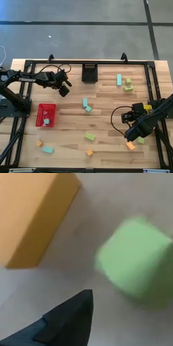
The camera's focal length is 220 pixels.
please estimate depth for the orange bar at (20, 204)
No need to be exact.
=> 4 in from the camera.
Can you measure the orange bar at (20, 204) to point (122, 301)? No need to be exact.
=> Approximately 3 in.
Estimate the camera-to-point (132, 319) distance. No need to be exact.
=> Approximately 5 in.
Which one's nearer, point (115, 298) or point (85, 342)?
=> Point (85, 342) is closer.
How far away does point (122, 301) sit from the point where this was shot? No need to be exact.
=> It's 5 in away.
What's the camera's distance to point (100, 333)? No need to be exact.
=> Maybe 5 in.
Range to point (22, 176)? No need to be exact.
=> Roughly 4 in from the viewpoint.
